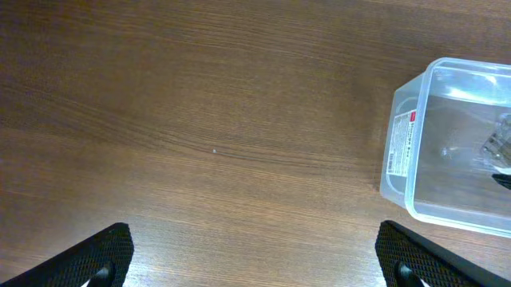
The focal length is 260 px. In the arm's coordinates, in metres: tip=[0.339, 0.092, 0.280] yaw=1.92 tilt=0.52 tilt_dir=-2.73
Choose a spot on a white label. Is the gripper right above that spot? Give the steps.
White label: at (400, 150)
Going straight down, the gripper lands at: (262, 178)
Error right in the picture: about 0.172 m
Error up in the picture: about 0.043 m
Picture right, in the arm's axes = (cos(yaw), sin(yaw)) = (cos(1.92), sin(1.92)) = (-0.342, 0.940)
Picture up, in the arm's axes = (-sin(yaw), cos(yaw)) = (-0.940, -0.342)
Move = error right * picture right + error up * picture up = 0.172 * (-0.342, 0.940) + 0.043 * (-0.940, -0.342) = (-0.099, 0.147) m
Goal = tip + move = (0.339, 0.092) + (-0.099, 0.147) = (0.240, 0.239) m
Length of the move = sqrt((-0.099)^2 + 0.147^2) = 0.177 m
Lined up (within 0.02 m)? 0.177 >= 0.02, so no
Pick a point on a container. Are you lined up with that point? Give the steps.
Container: at (445, 171)
Going straight down, the gripper lands at: (262, 178)
Error right in the picture: about 0.271 m
Error up in the picture: about 0.015 m
Picture right, in the arm's axes = (cos(yaw), sin(yaw)) = (cos(1.92), sin(1.92)) = (-0.342, 0.940)
Picture up, in the arm's axes = (-sin(yaw), cos(yaw)) = (-0.940, -0.342)
Move = error right * picture right + error up * picture up = 0.271 * (-0.342, 0.940) + 0.015 * (-0.940, -0.342) = (-0.107, 0.250) m
Goal = tip + move = (0.339, 0.092) + (-0.107, 0.250) = (0.232, 0.342) m
Length of the move = sqrt((-0.107)^2 + 0.250^2) = 0.272 m
Lined up (within 0.02 m)? 0.272 >= 0.02, so no
